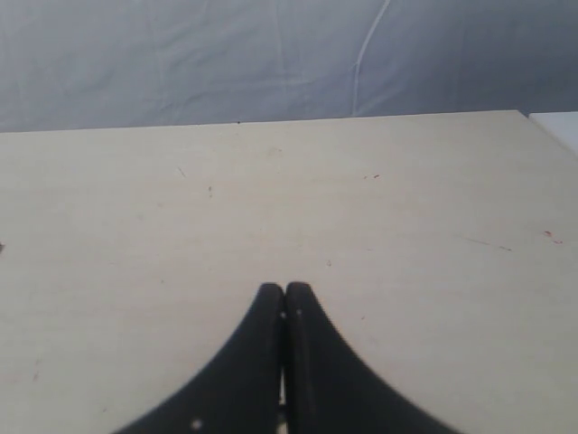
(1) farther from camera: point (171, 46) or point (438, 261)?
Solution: point (171, 46)
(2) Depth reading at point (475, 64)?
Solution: 69.3 centimeters
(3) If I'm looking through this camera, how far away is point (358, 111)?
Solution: 74.0 centimeters
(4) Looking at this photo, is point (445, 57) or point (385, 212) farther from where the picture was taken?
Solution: point (445, 57)
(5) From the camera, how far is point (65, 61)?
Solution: 72.4 centimeters
